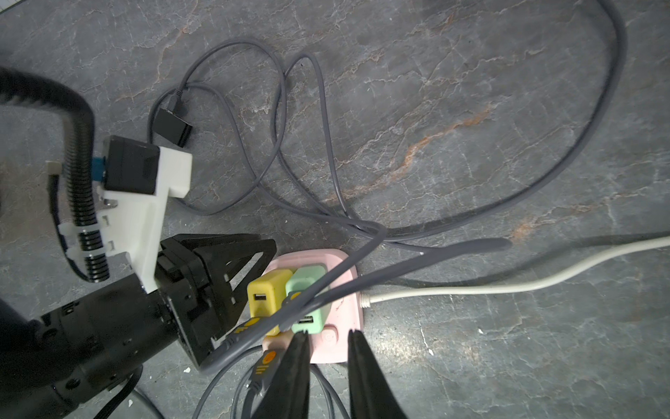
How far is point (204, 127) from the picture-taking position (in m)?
0.284

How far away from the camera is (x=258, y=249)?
218 mm

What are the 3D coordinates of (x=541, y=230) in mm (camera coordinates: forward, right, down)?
(201, 183, 17)

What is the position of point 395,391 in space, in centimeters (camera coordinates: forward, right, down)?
(23.6, 6.8, 17.2)

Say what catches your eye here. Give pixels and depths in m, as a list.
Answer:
- mint-green block charger (315,320): 0.178 m
- yellow block charger (267,295): 0.182 m

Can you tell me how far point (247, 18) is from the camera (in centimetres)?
26.4

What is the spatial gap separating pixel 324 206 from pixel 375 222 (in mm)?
56

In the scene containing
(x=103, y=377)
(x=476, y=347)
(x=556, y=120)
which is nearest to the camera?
(x=103, y=377)

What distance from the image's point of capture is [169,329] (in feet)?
0.532

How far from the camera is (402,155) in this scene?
22.7cm

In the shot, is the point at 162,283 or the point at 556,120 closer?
the point at 162,283

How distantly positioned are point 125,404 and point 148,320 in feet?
1.017

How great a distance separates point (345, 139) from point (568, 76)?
7.50 inches

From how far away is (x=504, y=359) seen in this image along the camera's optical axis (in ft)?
0.692

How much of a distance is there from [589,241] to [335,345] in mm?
227

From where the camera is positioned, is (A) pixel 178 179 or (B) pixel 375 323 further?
(B) pixel 375 323

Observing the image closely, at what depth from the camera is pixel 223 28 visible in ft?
0.895

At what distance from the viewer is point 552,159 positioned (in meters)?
0.197
